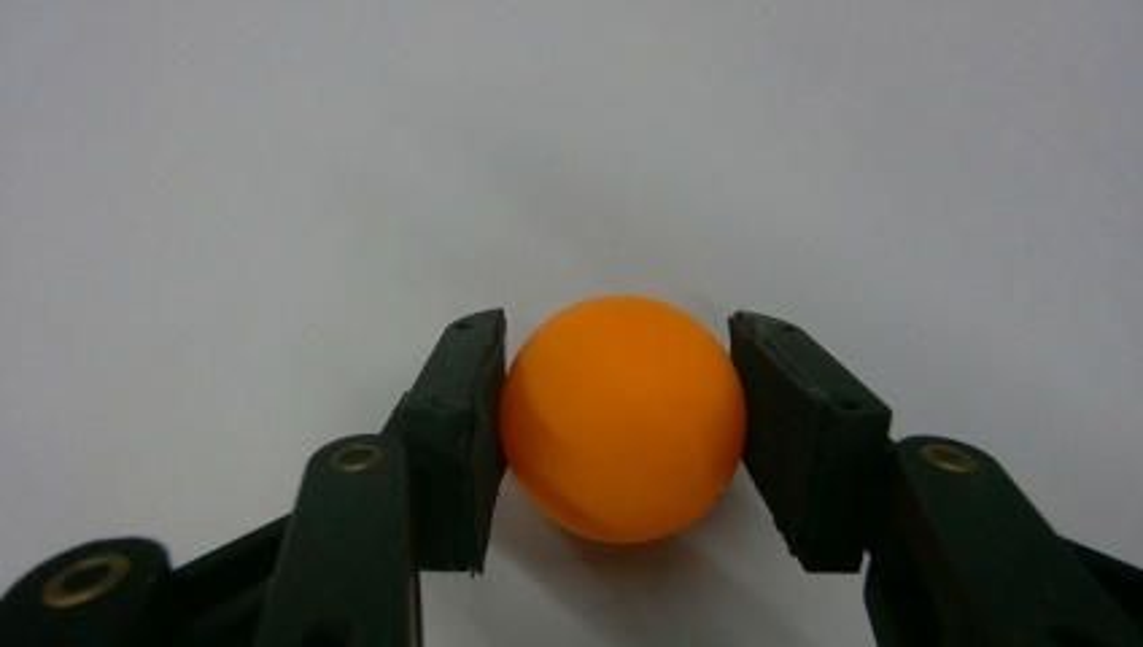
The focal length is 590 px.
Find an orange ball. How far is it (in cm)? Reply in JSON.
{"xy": [624, 403], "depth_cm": 7.5}
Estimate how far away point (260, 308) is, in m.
0.124
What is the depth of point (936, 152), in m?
0.146
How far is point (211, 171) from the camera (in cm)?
13.6
